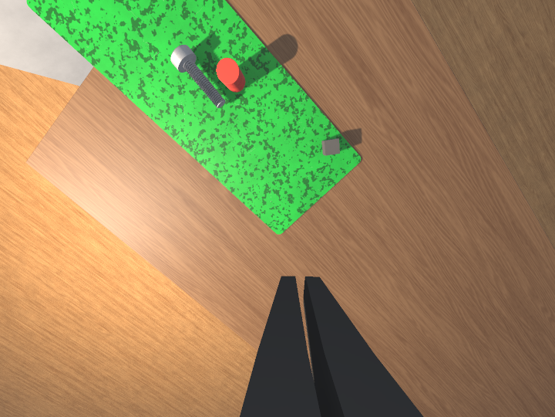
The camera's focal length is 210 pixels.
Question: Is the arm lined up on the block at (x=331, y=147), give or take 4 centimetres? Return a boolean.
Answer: False

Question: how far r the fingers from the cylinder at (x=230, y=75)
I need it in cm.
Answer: My estimate: 34.3 centimetres.

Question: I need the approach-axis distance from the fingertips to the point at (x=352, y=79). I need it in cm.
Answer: 36.2 centimetres along the approach axis.

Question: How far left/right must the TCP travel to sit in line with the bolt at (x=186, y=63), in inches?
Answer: From here, 6.1 inches to the left.

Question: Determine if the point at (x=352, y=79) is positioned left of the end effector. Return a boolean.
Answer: False

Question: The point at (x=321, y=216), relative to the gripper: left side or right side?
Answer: That's right.

